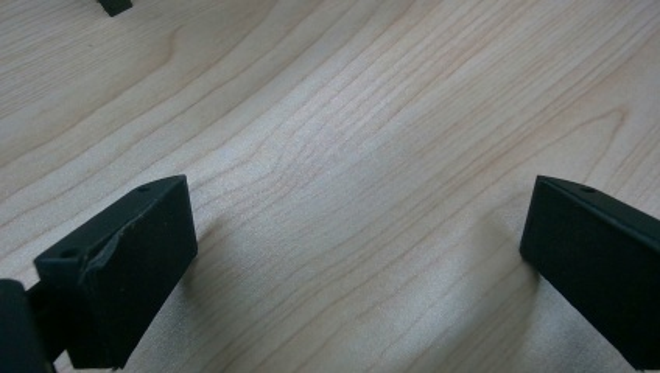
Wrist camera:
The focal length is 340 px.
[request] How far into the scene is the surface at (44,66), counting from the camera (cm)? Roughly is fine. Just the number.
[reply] 15
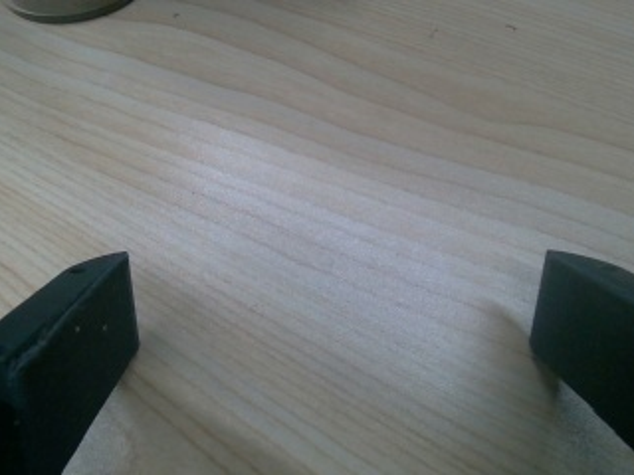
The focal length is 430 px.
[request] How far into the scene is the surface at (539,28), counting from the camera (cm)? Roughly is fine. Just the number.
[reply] 17
